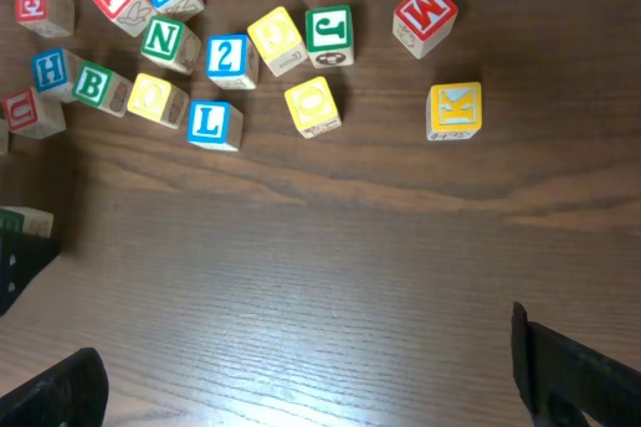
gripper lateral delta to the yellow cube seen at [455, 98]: 9.9 cm right
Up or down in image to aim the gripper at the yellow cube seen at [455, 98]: up
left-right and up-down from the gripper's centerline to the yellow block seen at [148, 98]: 11.1 cm left, 3.1 cm up
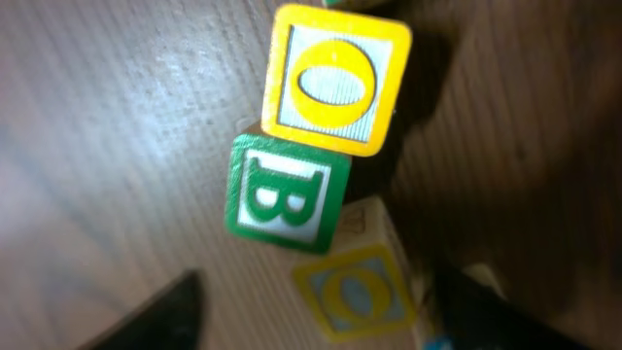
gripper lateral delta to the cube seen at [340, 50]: 0.7 cm right
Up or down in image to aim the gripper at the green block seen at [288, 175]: up
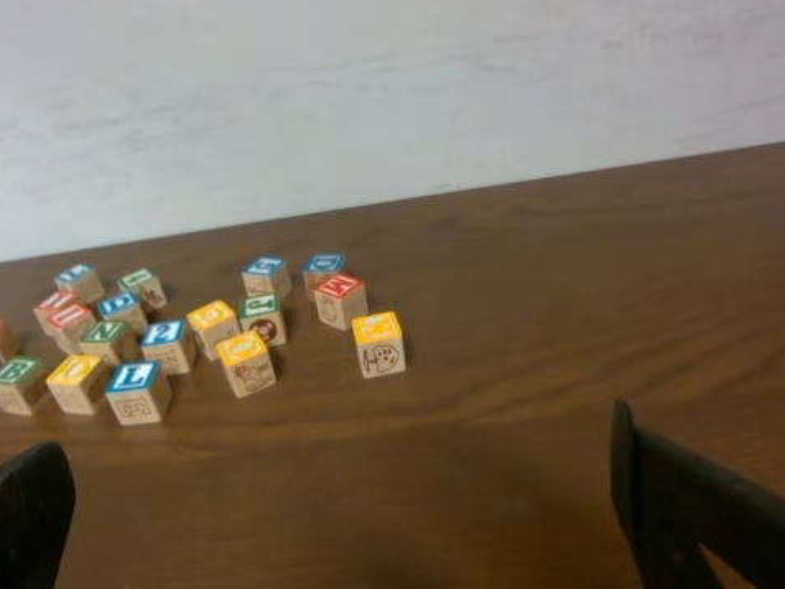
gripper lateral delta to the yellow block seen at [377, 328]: 3.0 cm right
